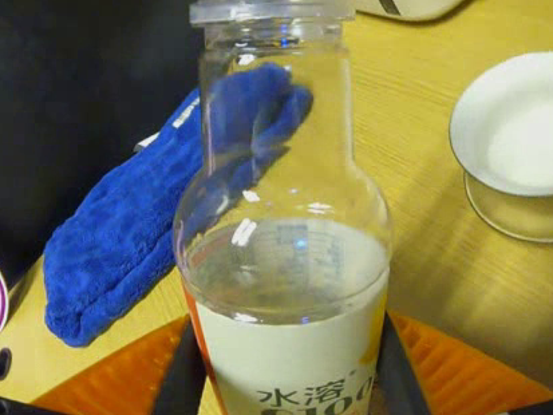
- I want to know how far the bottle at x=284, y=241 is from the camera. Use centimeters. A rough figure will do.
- 9cm
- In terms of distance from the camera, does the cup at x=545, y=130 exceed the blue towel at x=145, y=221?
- no
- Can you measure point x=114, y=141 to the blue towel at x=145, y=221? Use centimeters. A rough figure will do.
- 17cm
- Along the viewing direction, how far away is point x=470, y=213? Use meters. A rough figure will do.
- 0.21m
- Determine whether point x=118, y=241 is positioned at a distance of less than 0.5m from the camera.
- yes
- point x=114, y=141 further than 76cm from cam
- no
